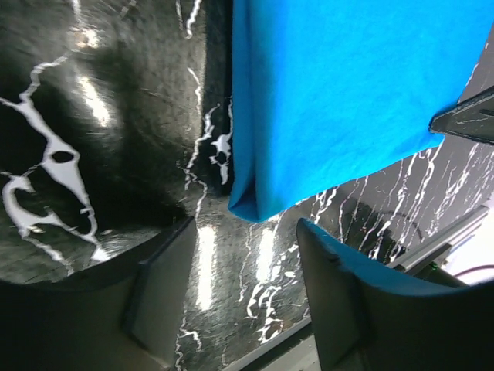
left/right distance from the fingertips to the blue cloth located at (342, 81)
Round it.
5cm right
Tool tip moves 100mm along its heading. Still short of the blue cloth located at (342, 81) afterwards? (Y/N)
N
